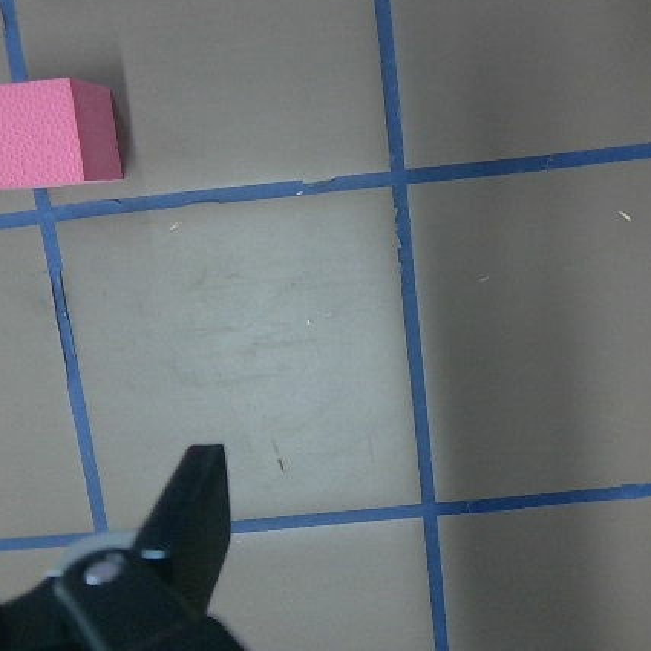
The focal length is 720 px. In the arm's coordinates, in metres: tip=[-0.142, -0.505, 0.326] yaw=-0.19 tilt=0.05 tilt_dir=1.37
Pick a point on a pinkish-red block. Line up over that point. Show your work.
Pinkish-red block: pixel (46, 130)
Where the gripper would land: (419, 263)
Gap right in the image ≈ -0.215 m
Gap up in the image ≈ 0.089 m
Image right, in the arm's axes = (cos(yaw), sin(yaw)) = (cos(-0.19), sin(-0.19)) = (0.982, -0.189)
Image up, in the arm's axes = (-sin(yaw), cos(yaw)) = (0.189, 0.982)
Move = gap right × image right + gap up × image up = -0.215 × (0.982, -0.189) + 0.089 × (0.189, 0.982) = (-0.194, 0.128) m
New position = tip + move = (-0.142, -0.505) + (-0.194, 0.128) = (-0.336, -0.377) m
Length of the move = √((-0.194)² + 0.128²) = 0.232 m
Lined up already (within 0.02 m)? 0.232 ≥ 0.02, so no
